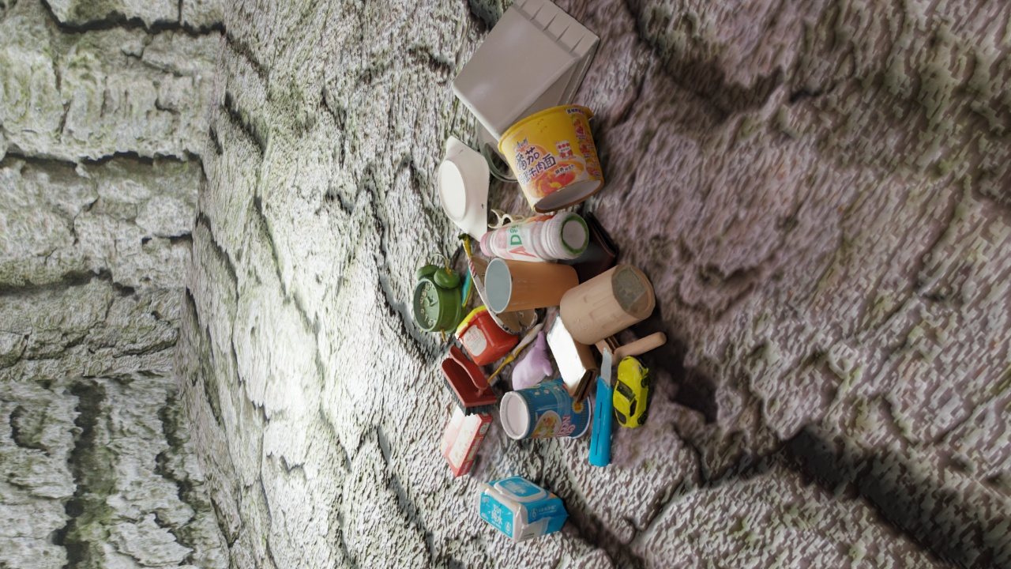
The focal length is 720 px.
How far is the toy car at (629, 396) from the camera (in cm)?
97.5
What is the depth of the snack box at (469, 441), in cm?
133.2
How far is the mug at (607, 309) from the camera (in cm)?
97.7
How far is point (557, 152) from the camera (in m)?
0.970
